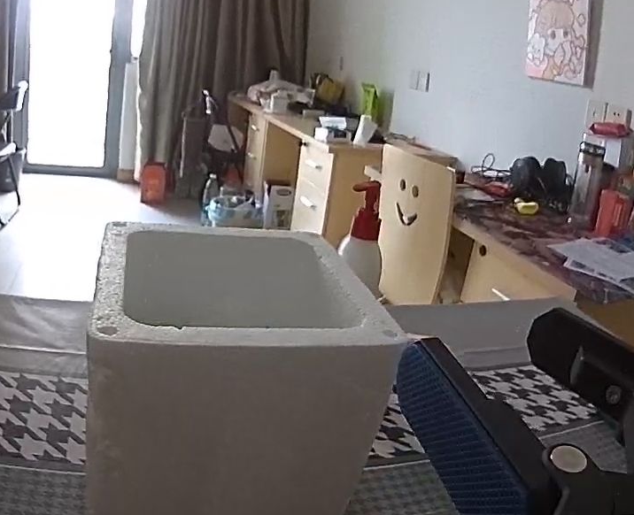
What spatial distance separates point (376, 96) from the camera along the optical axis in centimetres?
273.8

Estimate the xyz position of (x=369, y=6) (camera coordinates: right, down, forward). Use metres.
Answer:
(0.356, -1.385, 2.858)

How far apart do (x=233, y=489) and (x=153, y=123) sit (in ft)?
12.018

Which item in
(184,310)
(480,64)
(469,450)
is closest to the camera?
(469,450)

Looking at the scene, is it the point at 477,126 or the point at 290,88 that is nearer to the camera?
the point at 477,126

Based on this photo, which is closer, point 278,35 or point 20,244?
point 20,244

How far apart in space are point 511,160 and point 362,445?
1763 millimetres

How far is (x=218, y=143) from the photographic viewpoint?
3.248 metres

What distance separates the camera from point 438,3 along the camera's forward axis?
2.239 meters

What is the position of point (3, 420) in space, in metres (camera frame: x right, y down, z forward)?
(-0.242, 0.142, 0.376)

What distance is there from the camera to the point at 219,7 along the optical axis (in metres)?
3.530

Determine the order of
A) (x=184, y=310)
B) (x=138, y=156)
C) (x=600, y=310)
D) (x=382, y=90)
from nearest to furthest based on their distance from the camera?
(x=184, y=310) < (x=600, y=310) < (x=382, y=90) < (x=138, y=156)

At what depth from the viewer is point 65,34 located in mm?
3324

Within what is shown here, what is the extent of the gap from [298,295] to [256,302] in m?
0.035

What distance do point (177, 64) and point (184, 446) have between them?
3695 mm

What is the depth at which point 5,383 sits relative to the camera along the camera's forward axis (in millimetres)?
420

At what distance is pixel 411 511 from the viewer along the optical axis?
1.266ft

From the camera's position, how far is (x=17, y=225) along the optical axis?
267.5 cm

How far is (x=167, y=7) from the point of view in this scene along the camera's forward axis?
339.6cm

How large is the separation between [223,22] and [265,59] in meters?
0.411

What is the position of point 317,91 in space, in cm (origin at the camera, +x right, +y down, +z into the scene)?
(2.4, -96.8, 313.0)

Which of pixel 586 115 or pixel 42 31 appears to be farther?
pixel 42 31

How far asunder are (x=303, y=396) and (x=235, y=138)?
3.161 metres
